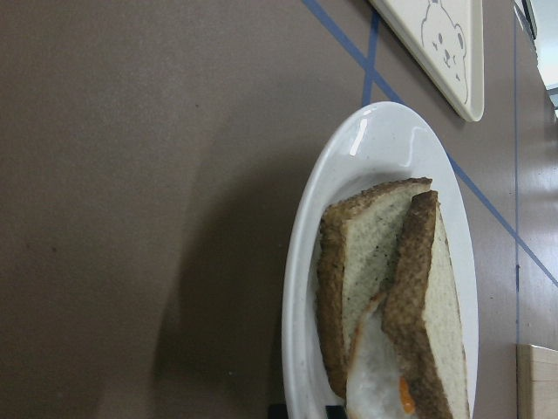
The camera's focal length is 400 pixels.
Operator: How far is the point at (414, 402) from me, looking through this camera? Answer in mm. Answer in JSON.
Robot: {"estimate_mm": 180}
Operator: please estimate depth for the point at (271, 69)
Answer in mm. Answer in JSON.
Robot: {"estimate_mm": 210}
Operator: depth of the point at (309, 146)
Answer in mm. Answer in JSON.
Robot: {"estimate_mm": 228}
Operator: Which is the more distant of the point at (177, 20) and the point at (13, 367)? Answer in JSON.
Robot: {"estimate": "point at (177, 20)"}
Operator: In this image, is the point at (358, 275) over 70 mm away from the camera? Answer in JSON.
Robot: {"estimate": true}
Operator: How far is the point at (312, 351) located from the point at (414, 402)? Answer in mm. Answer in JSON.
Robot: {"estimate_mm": 53}
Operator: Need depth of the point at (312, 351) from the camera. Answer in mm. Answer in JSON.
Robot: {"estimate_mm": 173}
